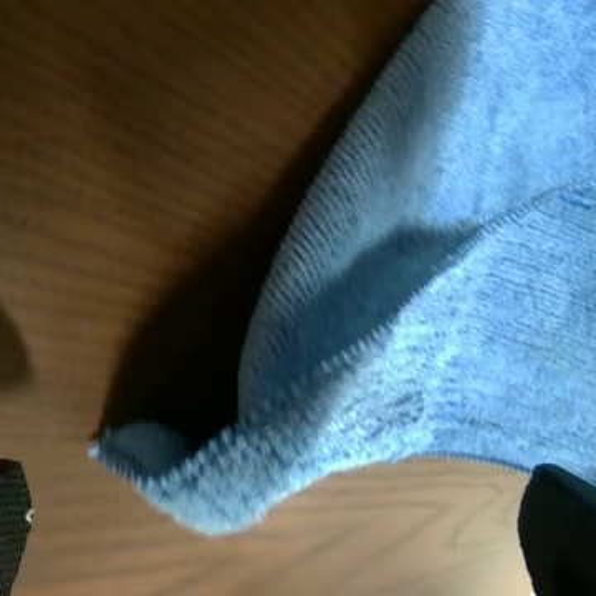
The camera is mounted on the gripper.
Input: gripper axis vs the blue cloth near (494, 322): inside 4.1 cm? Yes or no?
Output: no
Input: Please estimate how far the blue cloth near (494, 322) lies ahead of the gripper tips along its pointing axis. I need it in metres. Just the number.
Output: 0.096
